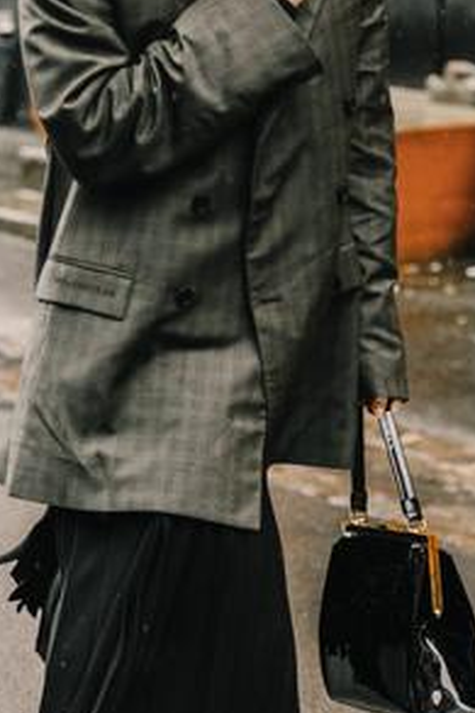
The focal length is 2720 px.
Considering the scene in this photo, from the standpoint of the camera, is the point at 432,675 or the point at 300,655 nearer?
the point at 432,675

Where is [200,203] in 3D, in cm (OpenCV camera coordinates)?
(-5, -22, 385)

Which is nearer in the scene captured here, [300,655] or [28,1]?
[28,1]

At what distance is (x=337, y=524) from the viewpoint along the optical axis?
7.20 m

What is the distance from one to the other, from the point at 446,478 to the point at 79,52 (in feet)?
13.4

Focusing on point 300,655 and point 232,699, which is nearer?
point 232,699

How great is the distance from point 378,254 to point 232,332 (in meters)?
0.31

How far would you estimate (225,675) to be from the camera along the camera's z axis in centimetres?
386

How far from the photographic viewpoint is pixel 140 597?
3.85 metres

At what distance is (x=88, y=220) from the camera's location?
3901 millimetres

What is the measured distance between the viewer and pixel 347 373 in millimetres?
4030

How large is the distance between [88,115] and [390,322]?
24.0 inches

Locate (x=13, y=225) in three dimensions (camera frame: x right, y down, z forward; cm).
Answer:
(-95, -56, 1159)

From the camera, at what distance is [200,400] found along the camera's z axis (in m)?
3.84

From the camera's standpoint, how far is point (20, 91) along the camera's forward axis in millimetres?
15040

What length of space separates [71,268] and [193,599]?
0.50m

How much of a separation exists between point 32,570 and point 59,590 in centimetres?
26

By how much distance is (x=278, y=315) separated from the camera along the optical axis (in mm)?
3879

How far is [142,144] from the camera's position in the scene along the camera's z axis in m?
3.77

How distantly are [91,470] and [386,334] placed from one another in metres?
0.52

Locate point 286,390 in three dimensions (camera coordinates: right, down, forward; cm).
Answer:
(7, 5, 391)
